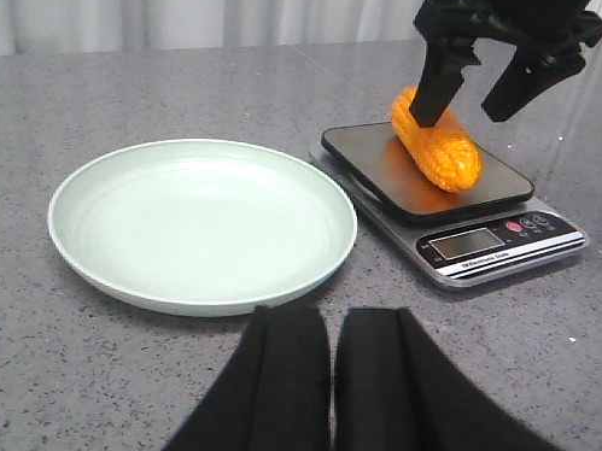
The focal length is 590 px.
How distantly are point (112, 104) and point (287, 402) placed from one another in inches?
21.99

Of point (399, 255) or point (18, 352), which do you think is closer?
point (18, 352)

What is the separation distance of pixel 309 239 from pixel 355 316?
0.308 metres

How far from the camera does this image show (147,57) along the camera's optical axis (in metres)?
0.715

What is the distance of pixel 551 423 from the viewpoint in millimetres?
310

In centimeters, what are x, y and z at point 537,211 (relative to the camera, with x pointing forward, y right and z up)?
(45.7, 18.6, 1.1)

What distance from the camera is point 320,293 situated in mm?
379

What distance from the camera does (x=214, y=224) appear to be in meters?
0.425

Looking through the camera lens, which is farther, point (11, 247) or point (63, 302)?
point (11, 247)

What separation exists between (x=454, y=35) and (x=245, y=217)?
0.628 feet

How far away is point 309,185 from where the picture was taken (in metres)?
0.463

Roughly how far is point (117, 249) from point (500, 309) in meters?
0.252

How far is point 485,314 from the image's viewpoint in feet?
1.237

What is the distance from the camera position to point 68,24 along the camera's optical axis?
0.684 meters

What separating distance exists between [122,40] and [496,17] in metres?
0.501

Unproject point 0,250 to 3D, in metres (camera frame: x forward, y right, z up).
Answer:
(0.387, -0.188, -0.015)

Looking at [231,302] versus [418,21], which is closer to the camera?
[231,302]

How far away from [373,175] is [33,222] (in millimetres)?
242

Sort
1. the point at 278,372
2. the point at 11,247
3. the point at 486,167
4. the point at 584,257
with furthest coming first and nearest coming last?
1. the point at 486,167
2. the point at 584,257
3. the point at 11,247
4. the point at 278,372

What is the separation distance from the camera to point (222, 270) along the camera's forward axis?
0.383 metres

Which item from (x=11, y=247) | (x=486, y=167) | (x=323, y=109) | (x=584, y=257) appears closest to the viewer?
(x=11, y=247)

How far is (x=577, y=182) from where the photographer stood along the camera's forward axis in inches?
21.59

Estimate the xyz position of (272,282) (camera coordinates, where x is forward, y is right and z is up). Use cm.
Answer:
(37.7, -1.8, -3.6)
